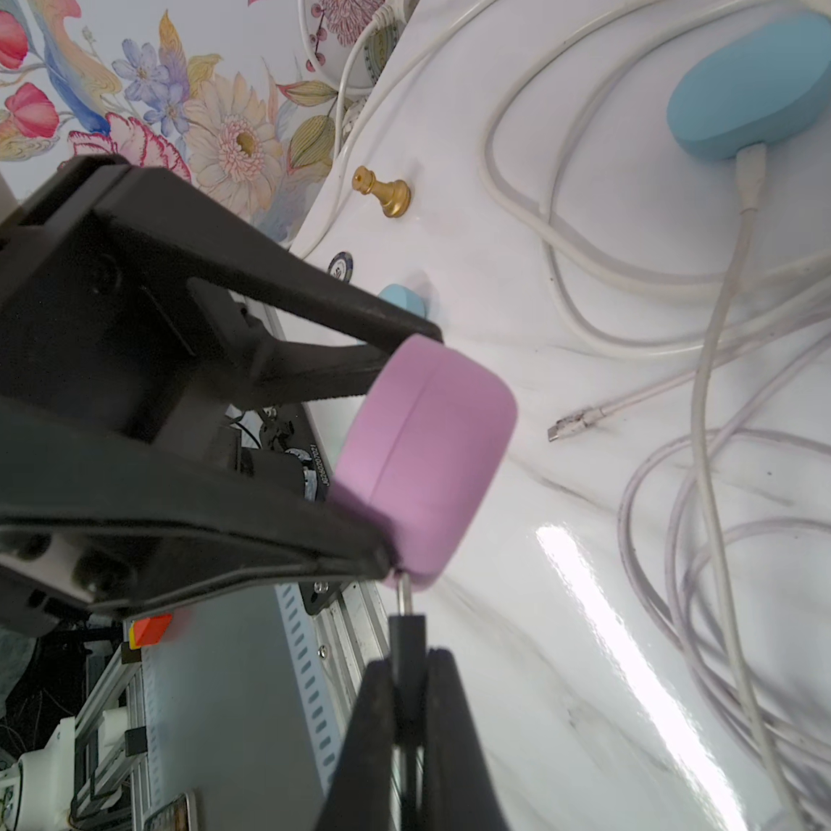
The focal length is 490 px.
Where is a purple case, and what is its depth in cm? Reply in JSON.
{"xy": [424, 453], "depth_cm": 8.5}
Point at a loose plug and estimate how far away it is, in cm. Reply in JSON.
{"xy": [575, 432], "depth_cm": 26.0}
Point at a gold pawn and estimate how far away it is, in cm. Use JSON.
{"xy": [384, 193], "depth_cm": 39.7}
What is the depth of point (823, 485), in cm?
18.4
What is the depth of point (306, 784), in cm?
39.0
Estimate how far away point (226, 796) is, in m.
0.480
